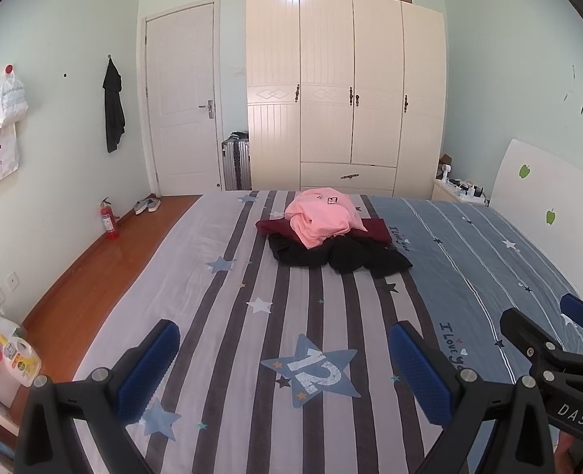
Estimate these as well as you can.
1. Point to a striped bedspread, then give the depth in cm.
(227, 306), 68.4 cm
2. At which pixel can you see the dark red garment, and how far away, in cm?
(274, 227), 98.2 cm
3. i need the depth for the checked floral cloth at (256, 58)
no checked floral cloth in view
